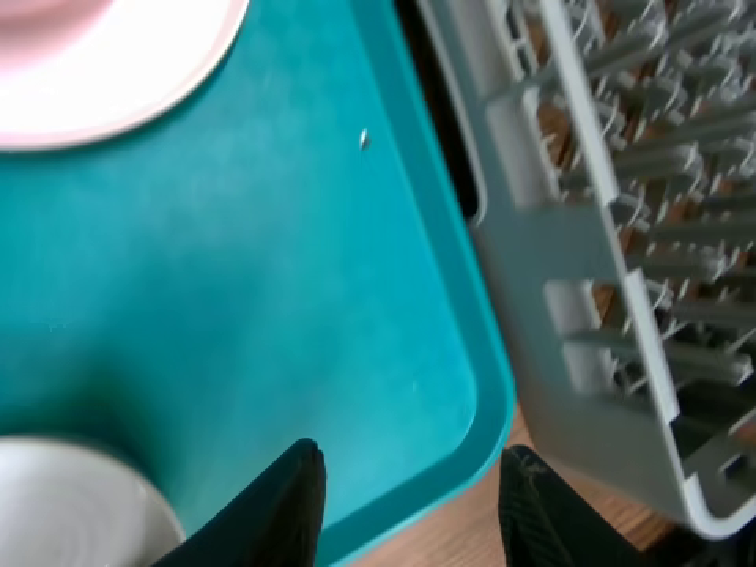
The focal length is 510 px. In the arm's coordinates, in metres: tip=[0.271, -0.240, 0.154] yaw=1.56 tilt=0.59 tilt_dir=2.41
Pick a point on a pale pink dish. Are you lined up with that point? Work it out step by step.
Pale pink dish: at (43, 73)
Spot straight below the gripper: (274, 347)
Error right in the picture ≈ -0.089 m
Error up in the picture ≈ 0.111 m
Picture right, in the arm's axes = (cos(yaw), sin(yaw)) = (cos(1.56), sin(1.56)) = (0.011, 1.000)
Picture up, in the arm's axes = (-sin(yaw), cos(yaw)) = (-1.000, 0.011)
Move = error right × picture right + error up × picture up = -0.089 × (0.011, 1.000) + 0.111 × (-1.000, 0.011) = (-0.112, -0.088) m
Target = tip + move = (0.271, -0.240) + (-0.112, -0.088) = (0.159, -0.328) m
Distance to move = √((-0.112)² + (-0.088)²) = 0.142 m
Lined up (within 0.02 m)? 0.142 ≥ 0.02, so no
